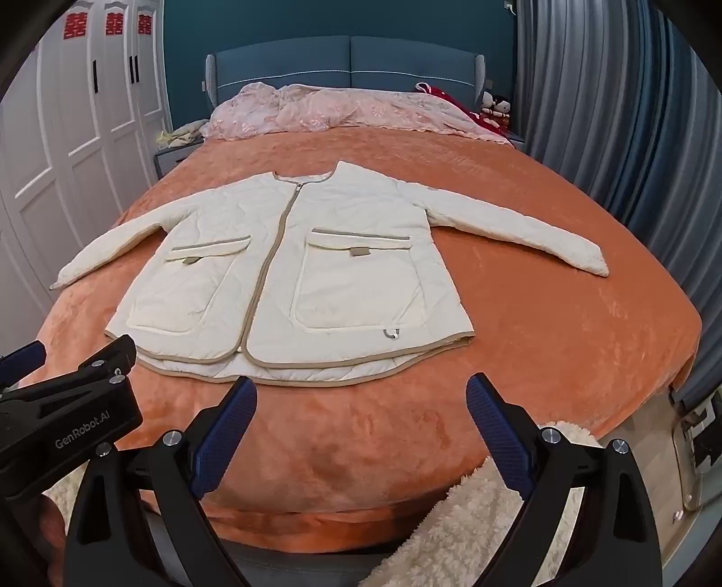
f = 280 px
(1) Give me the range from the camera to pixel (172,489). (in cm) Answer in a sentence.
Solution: Looking through the camera, pixel (172,489) is about 4.9 centimeters away.
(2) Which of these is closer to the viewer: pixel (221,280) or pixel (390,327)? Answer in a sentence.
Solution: Checking pixel (221,280) against pixel (390,327), the one with less depth is pixel (390,327).
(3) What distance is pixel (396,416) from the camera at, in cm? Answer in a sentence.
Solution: The range from the camera to pixel (396,416) is 25.3 centimeters.
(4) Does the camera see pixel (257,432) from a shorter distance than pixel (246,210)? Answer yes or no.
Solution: yes
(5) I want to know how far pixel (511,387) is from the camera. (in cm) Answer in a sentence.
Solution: From the lens, pixel (511,387) is about 27.1 centimeters away.
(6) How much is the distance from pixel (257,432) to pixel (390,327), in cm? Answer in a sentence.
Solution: Pixel (257,432) and pixel (390,327) are 17.7 centimeters apart.
